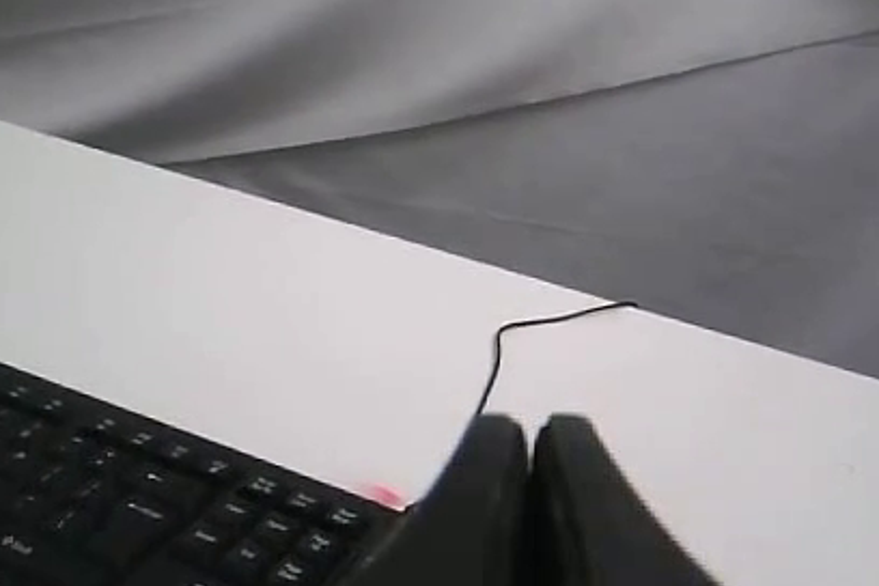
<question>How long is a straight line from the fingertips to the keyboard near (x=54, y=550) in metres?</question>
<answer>around 0.329m</answer>
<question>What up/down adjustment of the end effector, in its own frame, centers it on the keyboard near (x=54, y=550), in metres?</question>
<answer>0.166m down</answer>
